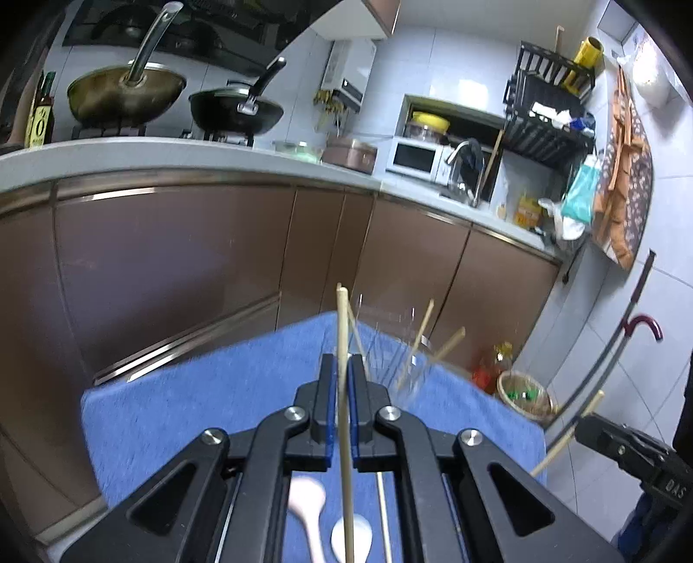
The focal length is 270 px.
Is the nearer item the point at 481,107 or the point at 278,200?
the point at 278,200

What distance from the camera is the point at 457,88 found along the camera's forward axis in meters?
1.22

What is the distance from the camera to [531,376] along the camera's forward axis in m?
0.87

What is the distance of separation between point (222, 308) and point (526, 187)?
5.426 ft

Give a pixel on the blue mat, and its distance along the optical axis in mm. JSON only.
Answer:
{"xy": [195, 416], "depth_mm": 290}

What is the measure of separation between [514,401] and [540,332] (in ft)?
1.19

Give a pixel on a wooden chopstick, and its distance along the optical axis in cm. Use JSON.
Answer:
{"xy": [343, 329], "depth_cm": 13.3}

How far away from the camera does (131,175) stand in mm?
264

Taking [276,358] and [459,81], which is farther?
[459,81]

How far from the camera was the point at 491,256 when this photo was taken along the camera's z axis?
98.8cm

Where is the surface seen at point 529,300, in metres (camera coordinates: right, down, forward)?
(0.813, 0.039, 0.948)

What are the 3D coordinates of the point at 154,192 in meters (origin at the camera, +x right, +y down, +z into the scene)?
(-0.293, -0.155, 0.316)

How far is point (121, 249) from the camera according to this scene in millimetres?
297

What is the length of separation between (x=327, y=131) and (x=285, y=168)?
1195mm

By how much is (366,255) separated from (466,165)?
2.686 ft

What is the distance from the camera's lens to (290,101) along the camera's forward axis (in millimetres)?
1115

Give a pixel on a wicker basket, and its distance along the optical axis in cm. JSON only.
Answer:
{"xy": [524, 394], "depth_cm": 68.5}

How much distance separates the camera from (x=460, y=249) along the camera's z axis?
1.05 metres

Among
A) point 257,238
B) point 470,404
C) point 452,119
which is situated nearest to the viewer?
point 470,404

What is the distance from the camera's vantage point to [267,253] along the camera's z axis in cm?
64.8
